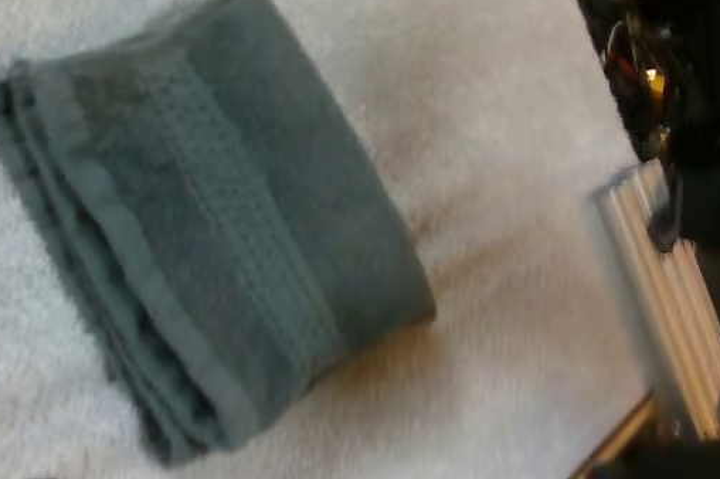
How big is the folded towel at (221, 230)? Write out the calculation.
True size ≈ 14.0 cm
Endpoints: (118, 42), (308, 387)
Size in the image = √((308 − 118)² + (387 − 42)²) = 394 px
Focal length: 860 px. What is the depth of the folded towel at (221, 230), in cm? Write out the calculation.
Distance = focal length × true size / size in the image = 860 × 14.0 / 394 = 30.6 cm
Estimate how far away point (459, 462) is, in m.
0.395
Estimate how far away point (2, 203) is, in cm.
27.6
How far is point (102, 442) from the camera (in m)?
0.281
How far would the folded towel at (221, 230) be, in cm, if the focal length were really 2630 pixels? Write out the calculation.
Distance = focal length × true size / size in the image = 2630 × 14.0 / 394 = 93.5 cm
